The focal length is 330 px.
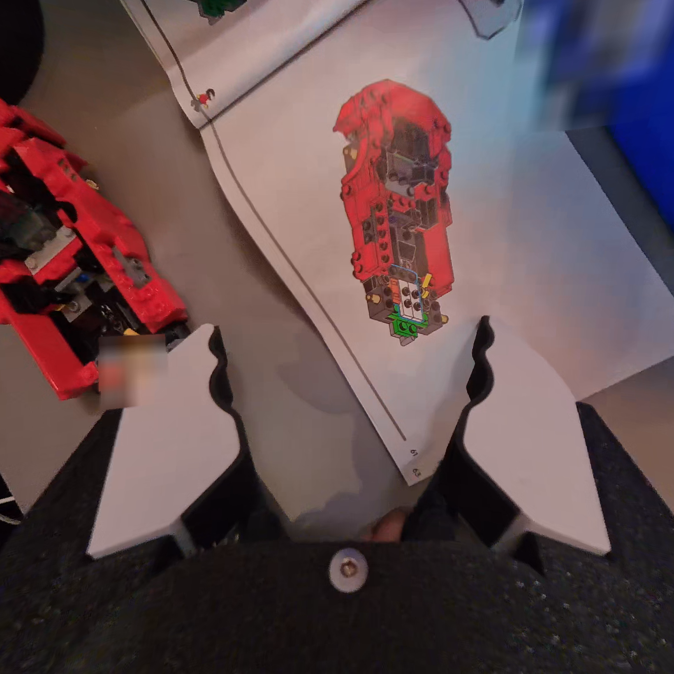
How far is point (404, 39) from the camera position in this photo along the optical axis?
0.138 m

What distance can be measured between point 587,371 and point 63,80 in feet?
0.904

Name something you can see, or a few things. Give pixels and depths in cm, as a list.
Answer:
- table [224, 288]: 16.0 cm
- booklet [558, 288]: 13.2 cm

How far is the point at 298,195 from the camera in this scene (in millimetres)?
150

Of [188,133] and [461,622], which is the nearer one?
[461,622]

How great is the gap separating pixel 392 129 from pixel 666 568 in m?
0.158

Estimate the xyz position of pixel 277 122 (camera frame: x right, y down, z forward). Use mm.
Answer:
(-26, -95, 150)

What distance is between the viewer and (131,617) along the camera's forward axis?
4.6 cm

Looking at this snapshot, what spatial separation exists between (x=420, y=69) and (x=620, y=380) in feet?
0.501

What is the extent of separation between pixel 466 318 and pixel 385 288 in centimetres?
3.7

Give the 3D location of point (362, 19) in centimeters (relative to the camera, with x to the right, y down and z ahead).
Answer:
(1.1, -13.3, 14.0)

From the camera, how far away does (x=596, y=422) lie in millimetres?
75

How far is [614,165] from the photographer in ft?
0.413

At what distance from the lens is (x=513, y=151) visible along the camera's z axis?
5.22 inches

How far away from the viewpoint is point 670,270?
12.4 centimetres

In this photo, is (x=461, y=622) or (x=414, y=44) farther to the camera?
(x=414, y=44)

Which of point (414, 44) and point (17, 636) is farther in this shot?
point (414, 44)

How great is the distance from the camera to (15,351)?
183 mm
